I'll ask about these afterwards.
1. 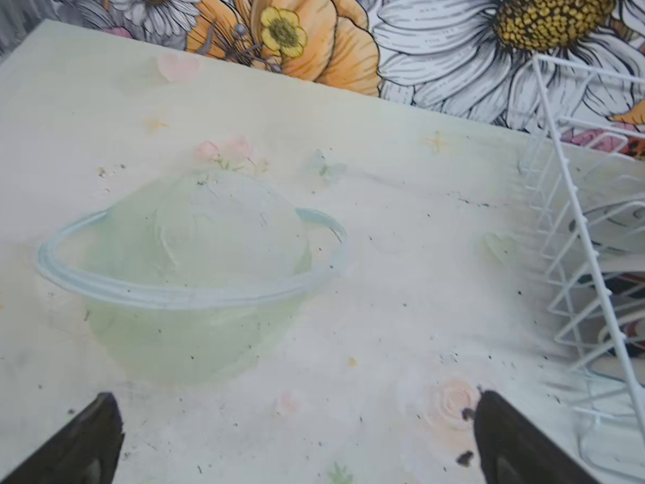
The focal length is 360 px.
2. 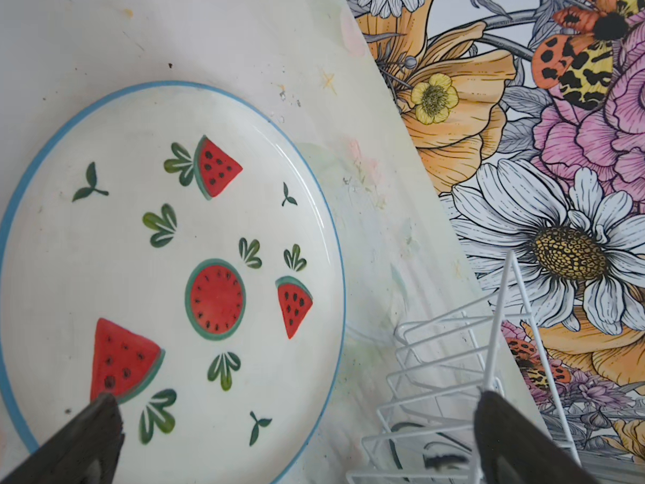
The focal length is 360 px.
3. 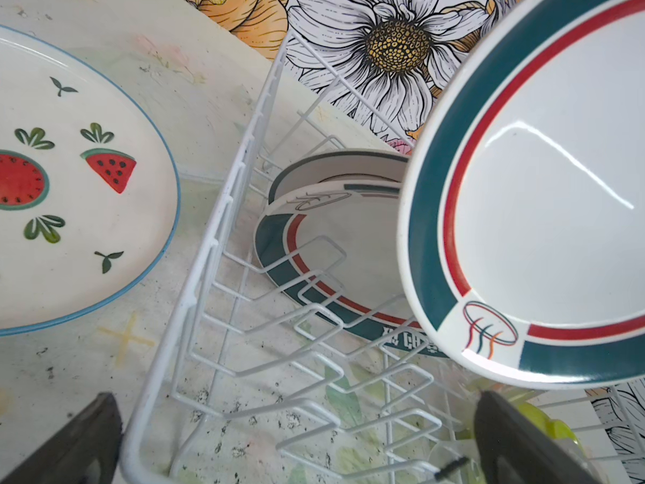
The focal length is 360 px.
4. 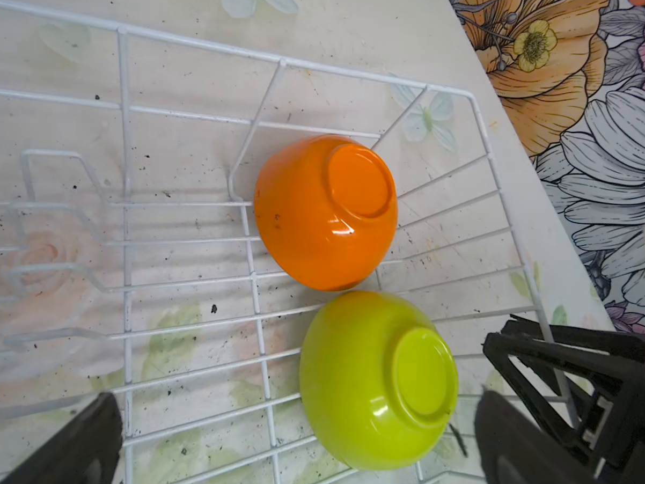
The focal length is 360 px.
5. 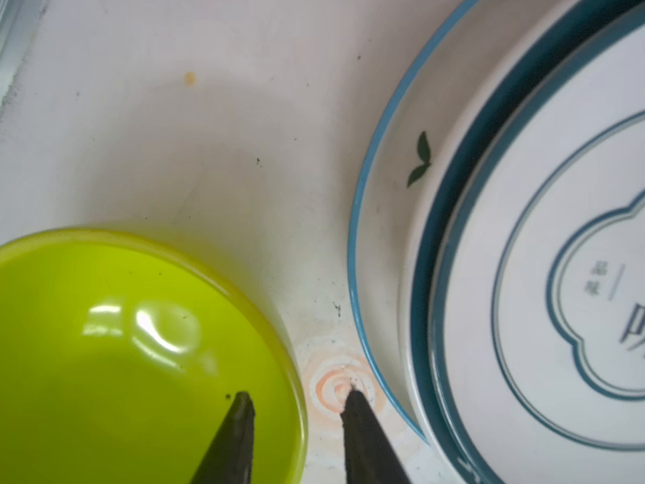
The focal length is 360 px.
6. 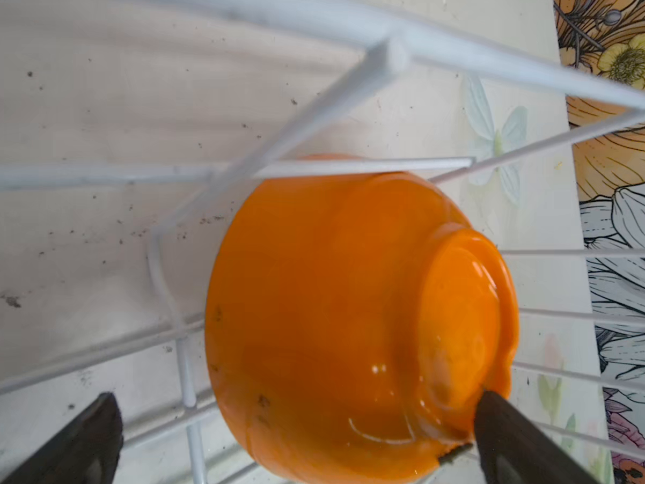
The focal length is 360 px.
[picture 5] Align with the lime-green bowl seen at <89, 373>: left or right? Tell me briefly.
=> left
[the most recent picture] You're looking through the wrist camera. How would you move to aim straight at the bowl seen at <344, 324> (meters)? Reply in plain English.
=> 0.012 m to the right and 0.023 m up to line up with the bowl seen at <344, 324>.
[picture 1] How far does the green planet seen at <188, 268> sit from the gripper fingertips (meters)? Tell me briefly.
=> Something like 0.245 m.
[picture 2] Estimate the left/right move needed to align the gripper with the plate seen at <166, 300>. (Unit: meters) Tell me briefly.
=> For the plate seen at <166, 300>: 0.065 m to the left.
